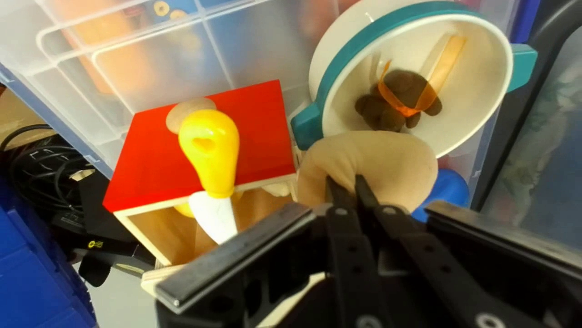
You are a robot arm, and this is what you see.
* **pot in frame:** yes
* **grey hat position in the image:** not in this picture
* **nearer to lens (pixel (x=492, y=180) / pixel (x=560, y=129)):** pixel (x=560, y=129)
* **sensor-to-drawer at (x=259, y=136) distance:** 20.8 centimeters
